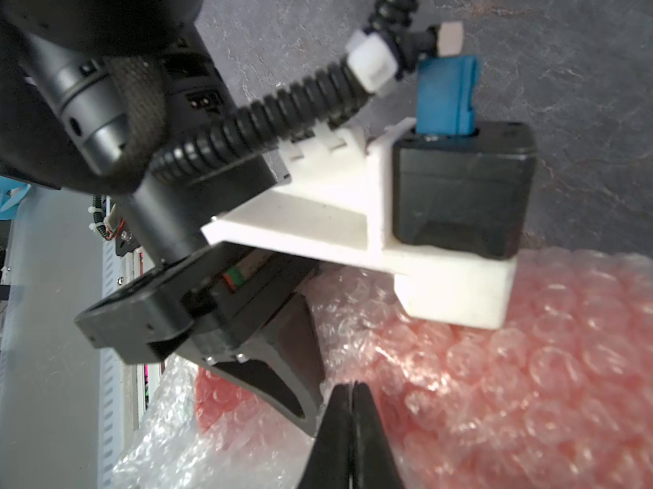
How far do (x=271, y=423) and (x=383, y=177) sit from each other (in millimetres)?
119

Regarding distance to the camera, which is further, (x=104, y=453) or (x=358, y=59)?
(x=104, y=453)

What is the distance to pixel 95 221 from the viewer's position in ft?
1.520

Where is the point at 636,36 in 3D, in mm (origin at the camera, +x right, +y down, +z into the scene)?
(142, -89, 129)

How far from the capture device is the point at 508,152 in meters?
0.062

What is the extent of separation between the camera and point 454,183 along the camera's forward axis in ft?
0.226

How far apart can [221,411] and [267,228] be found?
99 mm

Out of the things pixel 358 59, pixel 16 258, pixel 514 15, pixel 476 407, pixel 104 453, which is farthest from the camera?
pixel 16 258

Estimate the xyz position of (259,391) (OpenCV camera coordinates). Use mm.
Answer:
(-27, 56, 132)

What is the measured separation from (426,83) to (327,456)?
0.266ft

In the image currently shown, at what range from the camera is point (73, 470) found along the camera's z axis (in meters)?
0.370

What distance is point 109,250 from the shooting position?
0.424m

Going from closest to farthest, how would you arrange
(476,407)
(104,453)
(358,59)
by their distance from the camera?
(358,59), (476,407), (104,453)

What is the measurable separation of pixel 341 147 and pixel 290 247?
29 millimetres

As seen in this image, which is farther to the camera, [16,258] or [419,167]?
[16,258]

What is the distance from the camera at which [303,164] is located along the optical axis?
0.091m

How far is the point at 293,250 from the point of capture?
3.51 inches

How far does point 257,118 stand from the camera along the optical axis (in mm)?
75

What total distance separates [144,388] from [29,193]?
26.81 inches

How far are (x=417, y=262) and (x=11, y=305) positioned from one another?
84.6 centimetres

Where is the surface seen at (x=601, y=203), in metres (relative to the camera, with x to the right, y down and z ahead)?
(0.120, -0.017, 0.128)

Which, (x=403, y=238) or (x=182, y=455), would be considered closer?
(x=403, y=238)

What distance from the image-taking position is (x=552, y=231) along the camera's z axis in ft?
0.451
